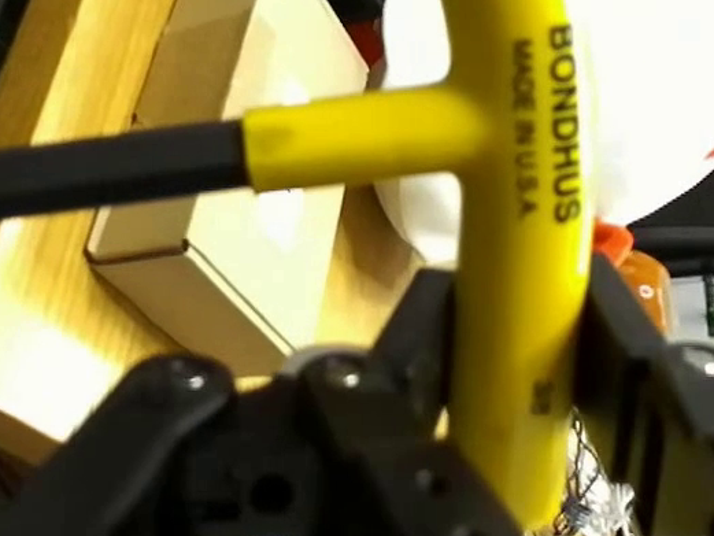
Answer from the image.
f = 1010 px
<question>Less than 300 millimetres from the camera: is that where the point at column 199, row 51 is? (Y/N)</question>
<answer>N</answer>
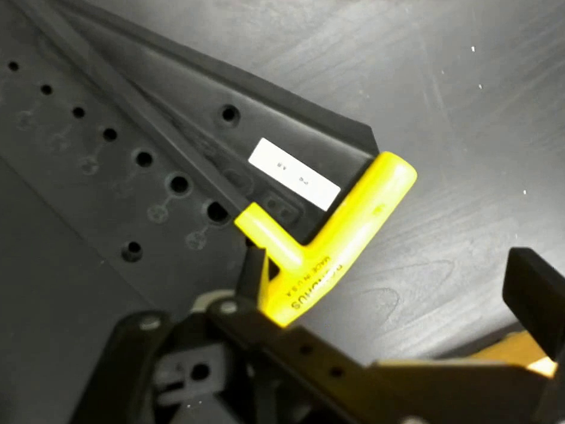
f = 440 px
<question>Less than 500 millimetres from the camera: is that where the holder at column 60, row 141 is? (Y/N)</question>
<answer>Y</answer>
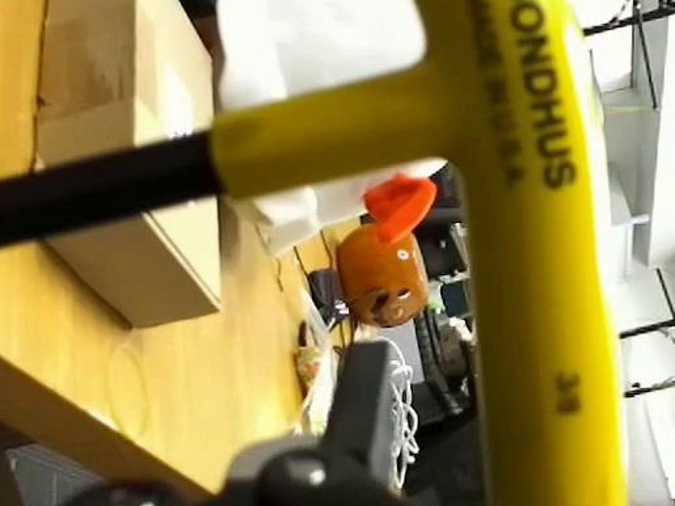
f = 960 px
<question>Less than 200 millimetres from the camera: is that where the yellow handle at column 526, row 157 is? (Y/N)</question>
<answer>Y</answer>
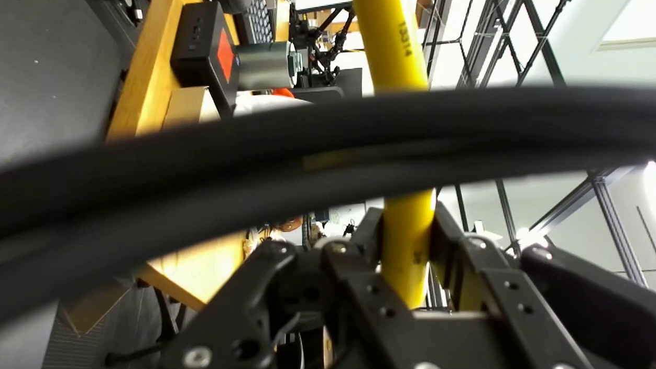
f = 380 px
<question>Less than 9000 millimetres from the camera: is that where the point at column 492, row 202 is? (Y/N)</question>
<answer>Y</answer>
